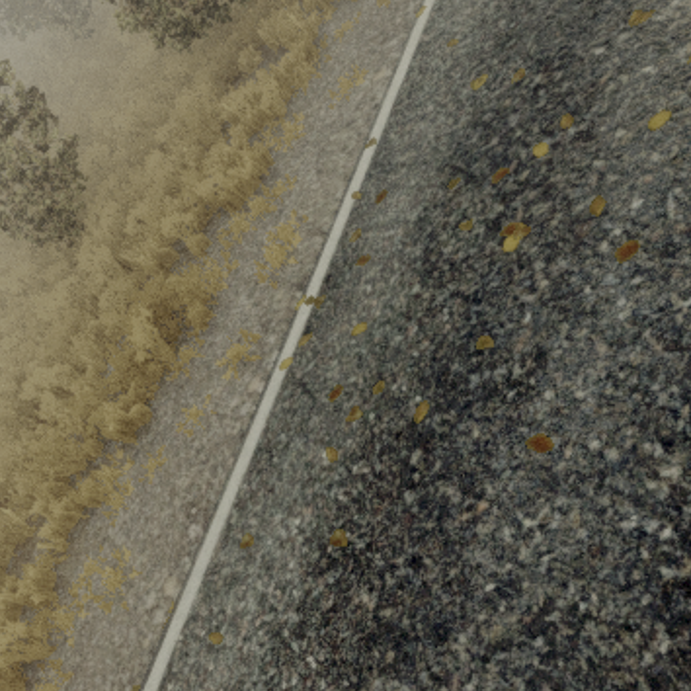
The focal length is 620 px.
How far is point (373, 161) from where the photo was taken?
645 centimetres

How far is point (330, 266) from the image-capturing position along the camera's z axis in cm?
594

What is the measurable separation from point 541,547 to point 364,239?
10.8 ft

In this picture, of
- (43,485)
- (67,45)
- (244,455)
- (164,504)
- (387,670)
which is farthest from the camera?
(67,45)

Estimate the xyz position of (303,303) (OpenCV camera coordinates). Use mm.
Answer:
(-425, -362, 5892)

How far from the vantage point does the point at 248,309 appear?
664 centimetres

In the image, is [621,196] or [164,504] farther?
[164,504]

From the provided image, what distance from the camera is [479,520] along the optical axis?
366cm

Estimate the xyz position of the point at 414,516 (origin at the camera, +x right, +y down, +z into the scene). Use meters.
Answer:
(0.41, 1.08, 3.91)

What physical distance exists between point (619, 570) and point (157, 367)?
5176 mm

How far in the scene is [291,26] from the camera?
8.93 meters

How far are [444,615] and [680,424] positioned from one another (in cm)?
155

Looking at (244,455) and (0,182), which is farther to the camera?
(0,182)

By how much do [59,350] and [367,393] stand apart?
5.53 m

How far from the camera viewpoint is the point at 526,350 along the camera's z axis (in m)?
4.14

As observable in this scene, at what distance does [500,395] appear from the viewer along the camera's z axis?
406 centimetres

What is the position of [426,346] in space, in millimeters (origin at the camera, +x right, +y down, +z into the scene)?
(547, 35, 4652)

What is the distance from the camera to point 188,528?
17.4ft

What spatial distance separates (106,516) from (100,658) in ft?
4.80

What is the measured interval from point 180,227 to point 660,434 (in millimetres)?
6779

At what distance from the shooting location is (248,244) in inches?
289

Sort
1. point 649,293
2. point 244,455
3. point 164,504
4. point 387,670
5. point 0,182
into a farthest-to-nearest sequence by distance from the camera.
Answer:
point 0,182 → point 164,504 → point 244,455 → point 649,293 → point 387,670

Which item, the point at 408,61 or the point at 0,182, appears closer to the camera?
the point at 408,61
